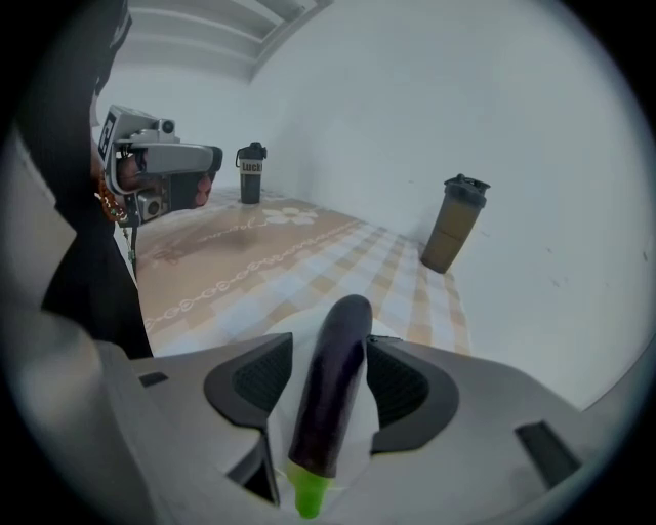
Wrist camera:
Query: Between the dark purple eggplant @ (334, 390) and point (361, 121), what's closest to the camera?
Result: The dark purple eggplant @ (334, 390)
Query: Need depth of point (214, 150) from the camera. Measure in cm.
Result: 10.4 centimetres
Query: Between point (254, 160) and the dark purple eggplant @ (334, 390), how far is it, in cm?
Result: 60.8 centimetres
